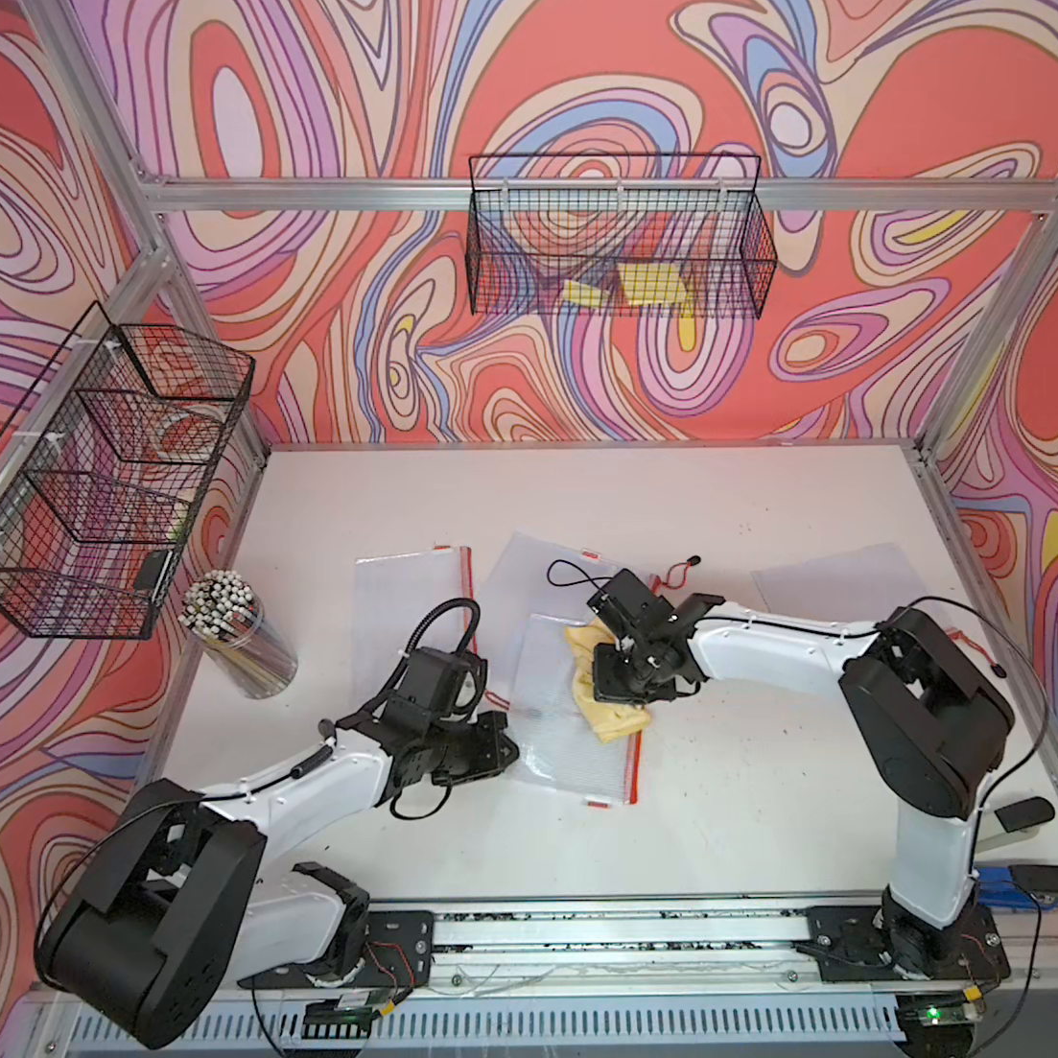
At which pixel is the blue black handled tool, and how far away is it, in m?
(1010, 897), 0.772 m
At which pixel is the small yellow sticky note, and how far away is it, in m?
(578, 293), 0.839 m
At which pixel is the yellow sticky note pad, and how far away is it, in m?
(645, 281), 0.915 m
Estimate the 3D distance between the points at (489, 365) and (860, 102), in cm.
61.9
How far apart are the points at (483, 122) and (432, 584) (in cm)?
62.6
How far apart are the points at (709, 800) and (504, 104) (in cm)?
88.6
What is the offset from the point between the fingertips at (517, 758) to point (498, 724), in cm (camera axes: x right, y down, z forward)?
-1.7, -6.5, -7.9
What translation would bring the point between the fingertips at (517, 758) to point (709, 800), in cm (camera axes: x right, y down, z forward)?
23.5, 4.7, -1.3
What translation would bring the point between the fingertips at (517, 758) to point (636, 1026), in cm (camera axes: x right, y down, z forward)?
13.1, 21.6, -16.1
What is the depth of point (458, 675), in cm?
73.8
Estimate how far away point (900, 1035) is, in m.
0.713
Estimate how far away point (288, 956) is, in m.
0.590
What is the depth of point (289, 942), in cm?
58.0
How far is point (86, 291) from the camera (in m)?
0.831
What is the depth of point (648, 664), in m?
0.712
